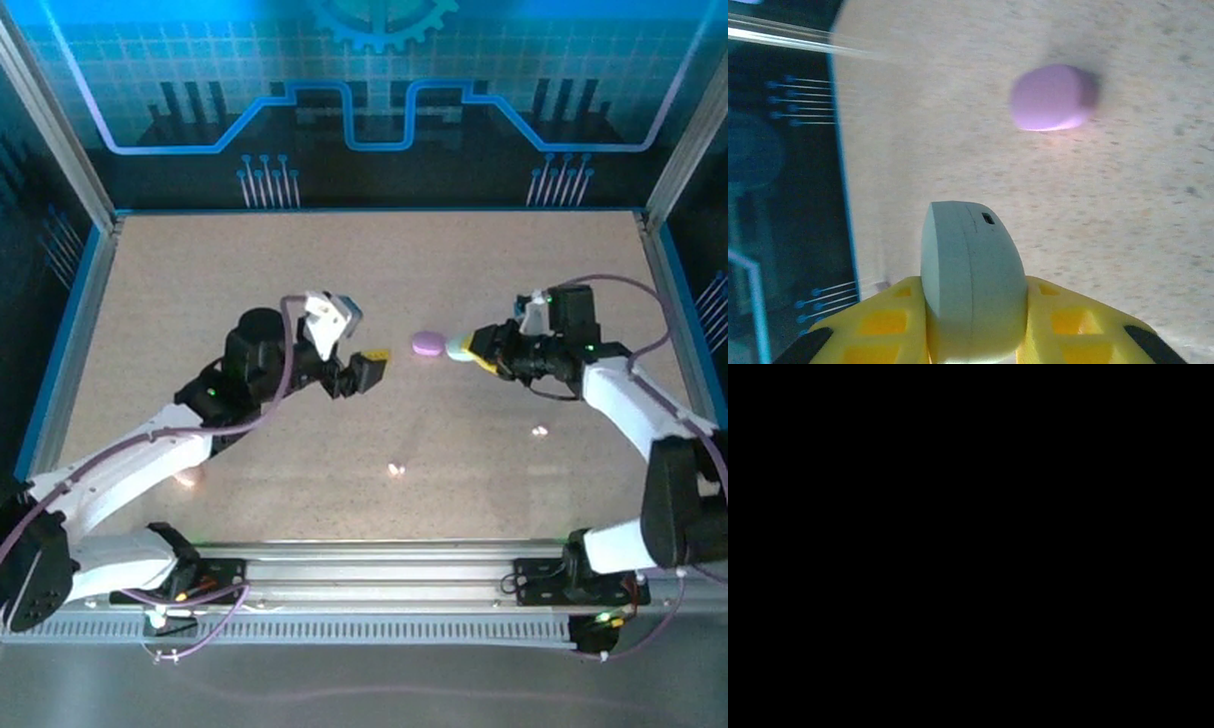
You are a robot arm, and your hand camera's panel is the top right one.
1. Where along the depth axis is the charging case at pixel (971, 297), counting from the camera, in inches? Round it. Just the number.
3
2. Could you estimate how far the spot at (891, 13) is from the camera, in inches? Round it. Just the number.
17
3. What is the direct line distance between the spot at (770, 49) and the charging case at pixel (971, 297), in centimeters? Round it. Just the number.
88
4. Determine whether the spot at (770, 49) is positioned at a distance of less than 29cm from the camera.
nope
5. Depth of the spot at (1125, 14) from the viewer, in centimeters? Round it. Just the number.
17
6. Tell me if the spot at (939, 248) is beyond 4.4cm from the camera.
yep
